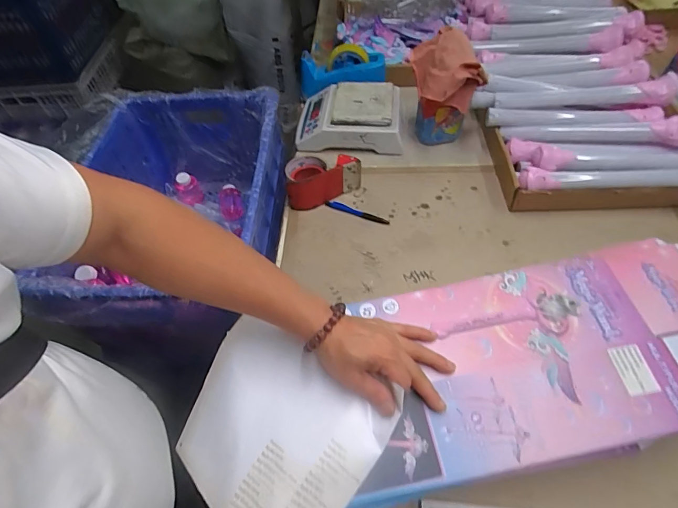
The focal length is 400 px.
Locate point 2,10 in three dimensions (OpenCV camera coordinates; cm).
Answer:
(-135.3, -97.8, 160.7)

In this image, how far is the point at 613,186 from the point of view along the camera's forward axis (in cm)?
69.6

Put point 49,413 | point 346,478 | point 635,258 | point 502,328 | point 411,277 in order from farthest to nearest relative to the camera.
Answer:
point 411,277 > point 635,258 > point 502,328 > point 346,478 > point 49,413

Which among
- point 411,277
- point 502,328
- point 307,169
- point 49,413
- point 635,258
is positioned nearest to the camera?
point 49,413

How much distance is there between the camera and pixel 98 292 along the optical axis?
22.50 inches

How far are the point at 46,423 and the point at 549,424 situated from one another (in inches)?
17.15

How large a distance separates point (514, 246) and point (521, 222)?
0.217ft

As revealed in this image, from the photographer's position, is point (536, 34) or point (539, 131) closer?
point (539, 131)

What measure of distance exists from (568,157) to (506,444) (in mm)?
542

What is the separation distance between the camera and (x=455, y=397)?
1.379 feet

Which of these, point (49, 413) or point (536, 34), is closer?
point (49, 413)

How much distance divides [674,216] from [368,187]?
53.5 centimetres

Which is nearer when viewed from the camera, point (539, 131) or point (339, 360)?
point (339, 360)

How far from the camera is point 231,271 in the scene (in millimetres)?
370

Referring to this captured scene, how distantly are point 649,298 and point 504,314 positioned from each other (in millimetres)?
175

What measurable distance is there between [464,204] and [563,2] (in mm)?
710

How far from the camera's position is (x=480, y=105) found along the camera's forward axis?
0.833 m

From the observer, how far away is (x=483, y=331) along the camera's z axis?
0.456 metres

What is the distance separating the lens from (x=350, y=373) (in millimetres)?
396

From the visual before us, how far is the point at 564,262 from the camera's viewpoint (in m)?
0.508

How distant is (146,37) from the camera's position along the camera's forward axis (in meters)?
1.891

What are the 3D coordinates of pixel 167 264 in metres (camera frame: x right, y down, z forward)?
(-0.151, 0.009, 0.352)

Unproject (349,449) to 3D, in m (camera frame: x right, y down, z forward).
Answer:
(0.010, 0.190, 0.389)
